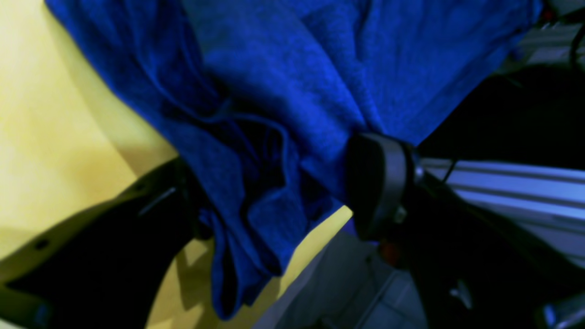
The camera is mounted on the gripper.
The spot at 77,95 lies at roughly 75 millimetres from the camera.
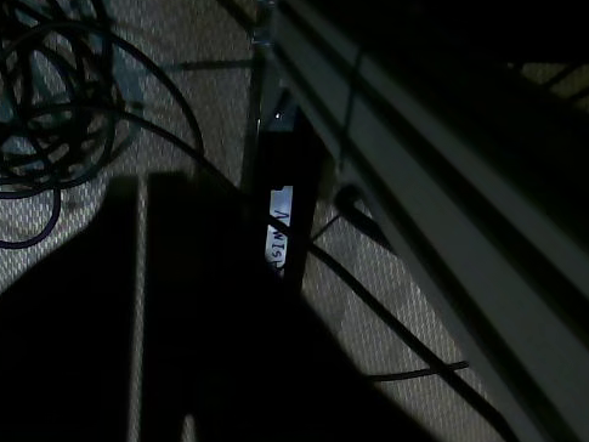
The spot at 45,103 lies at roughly 698 millimetres from the camera.
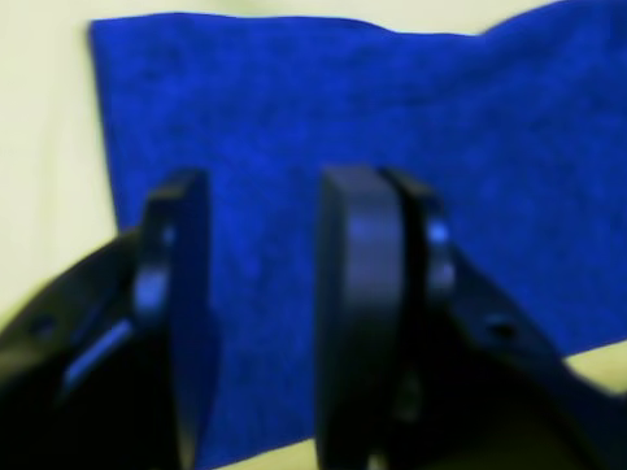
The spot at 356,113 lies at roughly 186 millimetres from the camera.
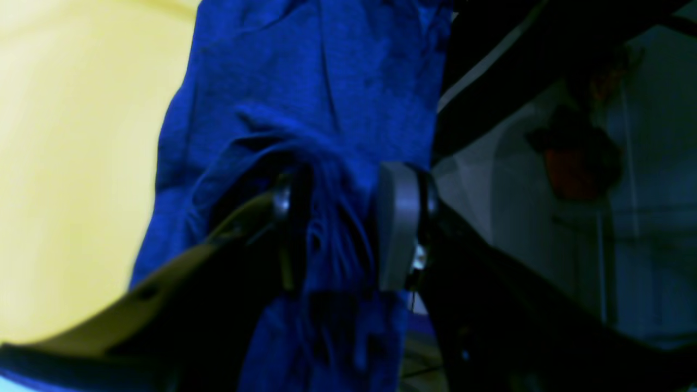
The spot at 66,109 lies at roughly 171 millimetres from the camera.
